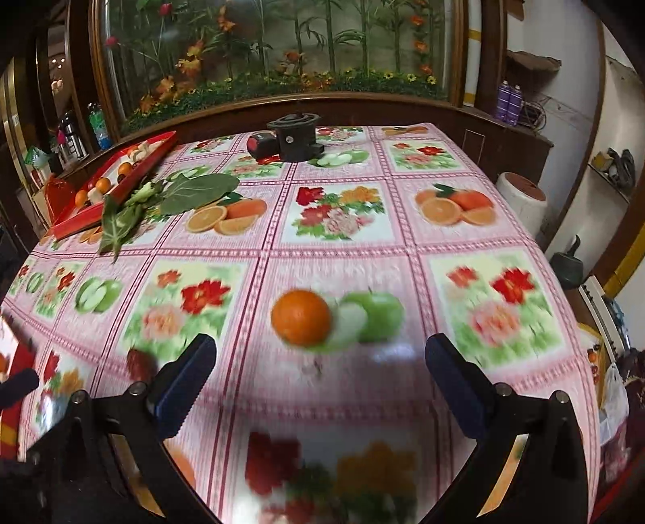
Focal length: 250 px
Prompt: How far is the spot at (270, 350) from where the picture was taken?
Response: About 0.146 m.

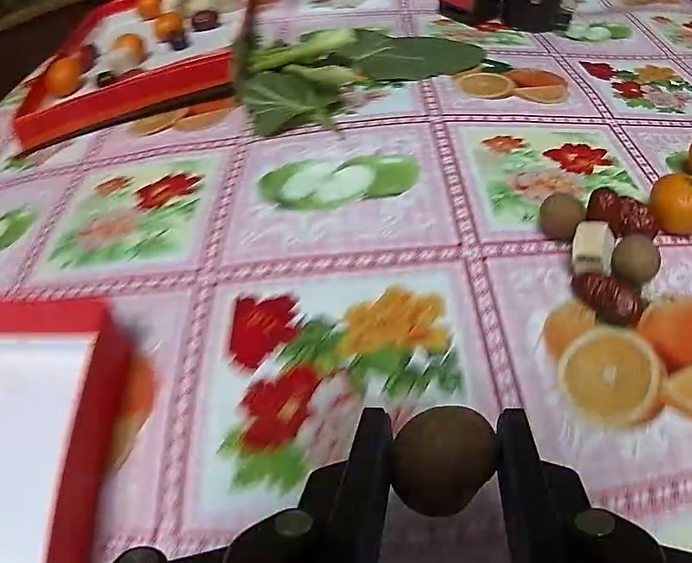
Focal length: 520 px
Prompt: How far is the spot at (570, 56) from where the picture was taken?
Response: About 0.392 m.

